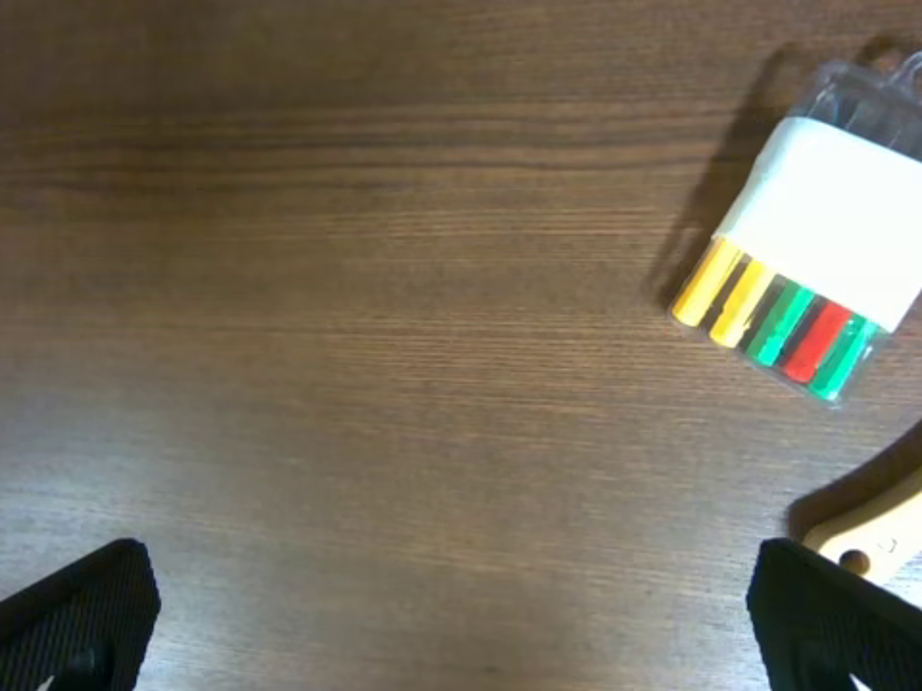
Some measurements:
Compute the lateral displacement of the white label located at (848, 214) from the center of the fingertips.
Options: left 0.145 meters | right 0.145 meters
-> right 0.145 meters
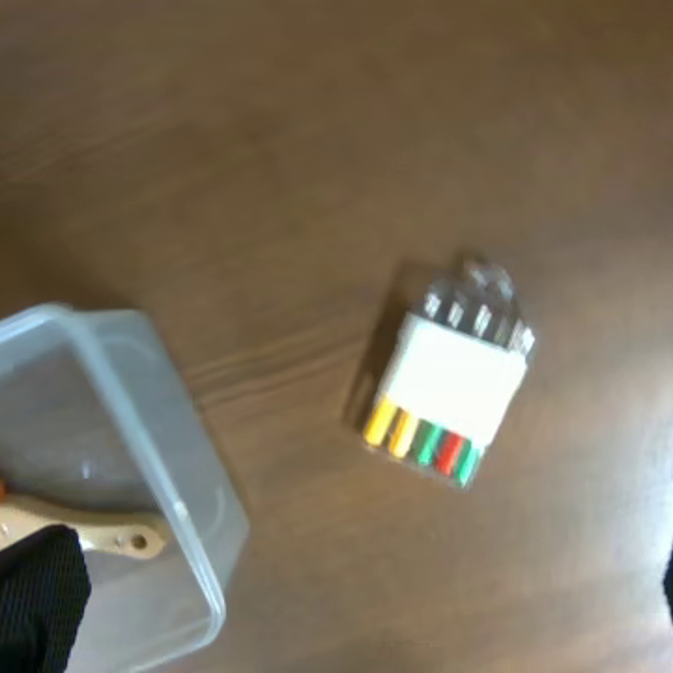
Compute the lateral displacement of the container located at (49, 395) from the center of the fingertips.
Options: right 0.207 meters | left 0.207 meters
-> left 0.207 meters
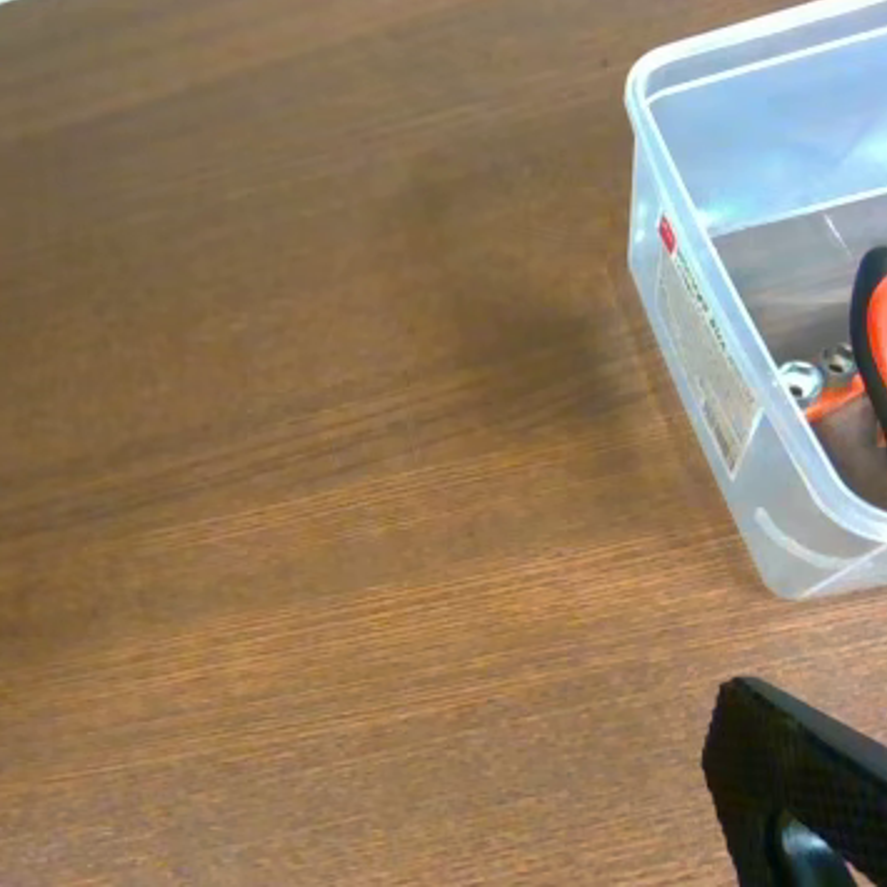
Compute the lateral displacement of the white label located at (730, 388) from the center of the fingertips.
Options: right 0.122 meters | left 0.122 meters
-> right 0.122 meters
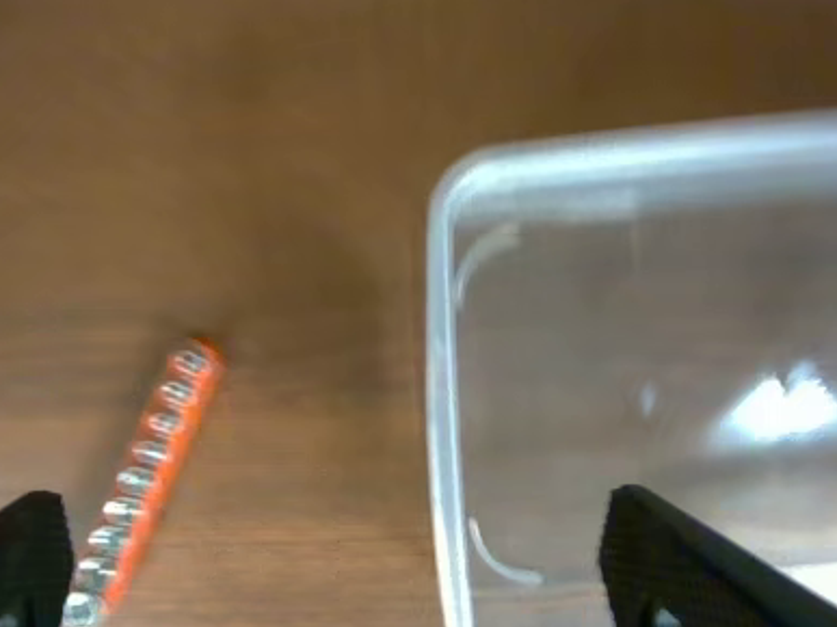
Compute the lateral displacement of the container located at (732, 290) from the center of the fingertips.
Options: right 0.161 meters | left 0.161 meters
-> right 0.161 meters
